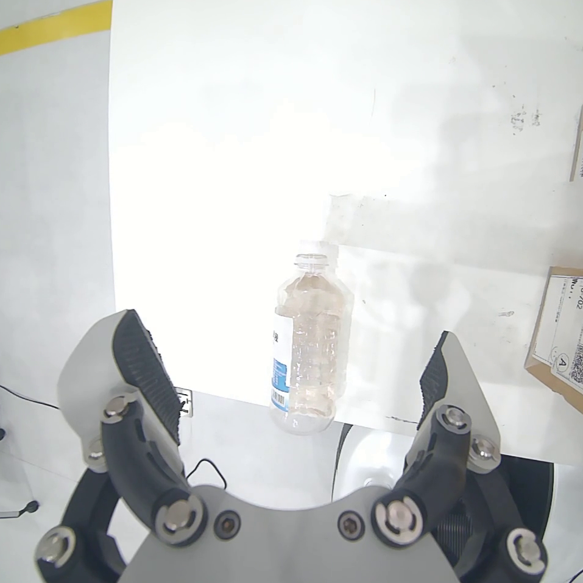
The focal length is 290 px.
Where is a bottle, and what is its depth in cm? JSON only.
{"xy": [312, 304], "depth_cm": 22.7}
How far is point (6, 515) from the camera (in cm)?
146.4
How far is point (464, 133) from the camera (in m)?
0.24
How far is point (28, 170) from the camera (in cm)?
100.7
